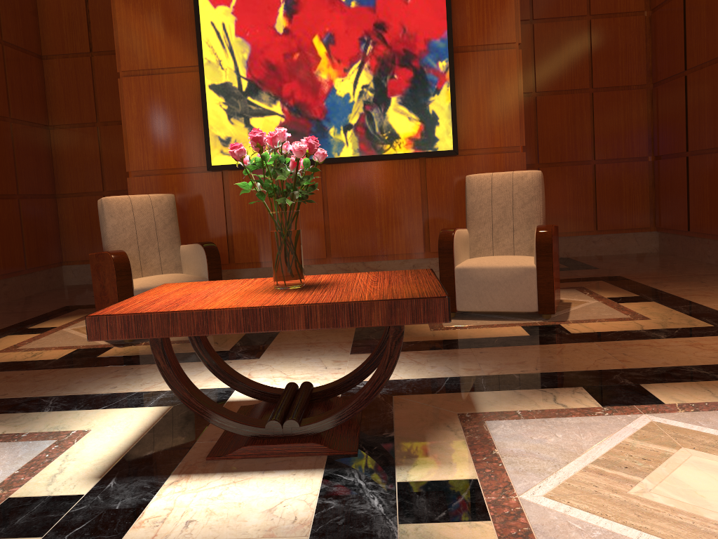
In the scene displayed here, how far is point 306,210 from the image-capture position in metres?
5.02

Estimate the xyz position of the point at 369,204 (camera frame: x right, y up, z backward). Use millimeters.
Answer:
(87, 321, -4993)

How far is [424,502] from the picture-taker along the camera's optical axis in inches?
68.3

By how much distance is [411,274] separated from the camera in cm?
251

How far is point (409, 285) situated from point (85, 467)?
127cm

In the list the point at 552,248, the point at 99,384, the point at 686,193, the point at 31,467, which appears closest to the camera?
the point at 31,467

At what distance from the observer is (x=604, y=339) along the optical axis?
3389mm

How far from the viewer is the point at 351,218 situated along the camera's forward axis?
16.4ft

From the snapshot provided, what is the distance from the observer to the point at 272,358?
341 centimetres

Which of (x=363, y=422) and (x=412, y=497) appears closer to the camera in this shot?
(x=412, y=497)

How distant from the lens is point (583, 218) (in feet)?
23.2

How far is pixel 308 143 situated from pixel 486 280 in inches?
85.0

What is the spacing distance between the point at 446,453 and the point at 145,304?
3.72 feet

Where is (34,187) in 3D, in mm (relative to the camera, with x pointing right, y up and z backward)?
(-3596, 638, -6889)

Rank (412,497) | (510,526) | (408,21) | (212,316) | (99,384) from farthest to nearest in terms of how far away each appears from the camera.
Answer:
1. (408,21)
2. (99,384)
3. (212,316)
4. (412,497)
5. (510,526)

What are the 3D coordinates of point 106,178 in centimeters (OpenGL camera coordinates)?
(-295, 77, -728)

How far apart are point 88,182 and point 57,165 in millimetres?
411

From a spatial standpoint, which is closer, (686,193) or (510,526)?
(510,526)

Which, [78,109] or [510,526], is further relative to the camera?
[78,109]

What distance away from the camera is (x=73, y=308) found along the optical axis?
5.64 metres

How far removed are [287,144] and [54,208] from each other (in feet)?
19.3

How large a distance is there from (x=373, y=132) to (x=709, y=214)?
3.39 m

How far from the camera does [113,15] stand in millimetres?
4990
